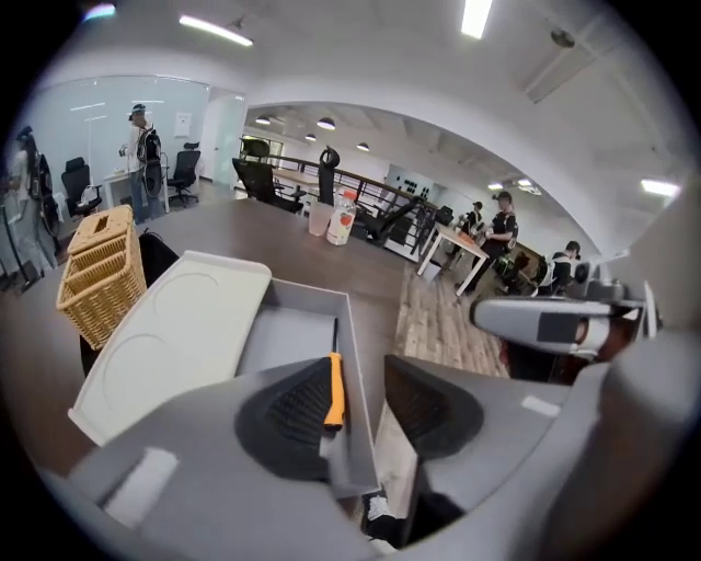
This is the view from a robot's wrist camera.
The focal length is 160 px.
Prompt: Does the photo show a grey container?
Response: Yes

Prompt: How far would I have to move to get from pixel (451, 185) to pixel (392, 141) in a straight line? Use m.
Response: 1.77 meters

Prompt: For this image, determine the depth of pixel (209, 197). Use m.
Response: 2.35 meters

